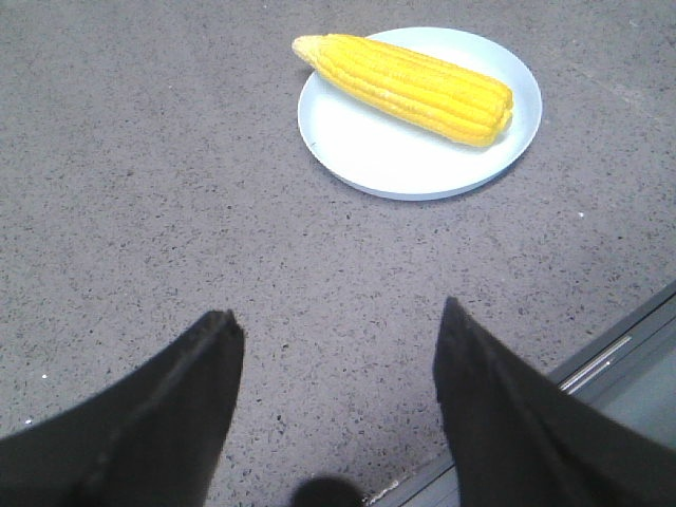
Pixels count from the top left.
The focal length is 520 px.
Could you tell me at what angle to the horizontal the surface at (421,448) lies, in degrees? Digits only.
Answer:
0
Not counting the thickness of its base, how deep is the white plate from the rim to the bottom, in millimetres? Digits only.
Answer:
15
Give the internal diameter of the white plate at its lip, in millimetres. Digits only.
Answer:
175
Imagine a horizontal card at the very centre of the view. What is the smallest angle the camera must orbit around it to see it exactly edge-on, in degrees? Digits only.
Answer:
57
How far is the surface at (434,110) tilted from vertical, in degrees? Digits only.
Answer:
31
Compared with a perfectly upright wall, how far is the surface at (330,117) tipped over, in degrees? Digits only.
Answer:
75
